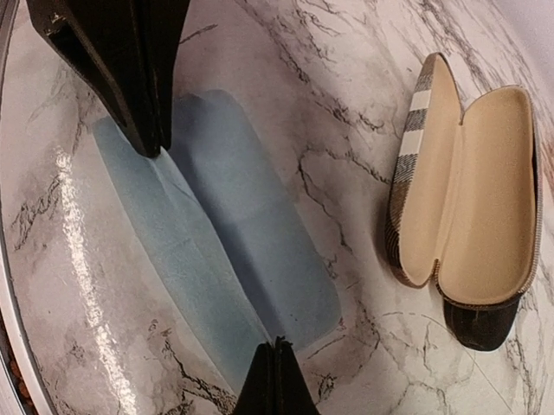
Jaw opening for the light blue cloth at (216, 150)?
roughly 3.8 cm

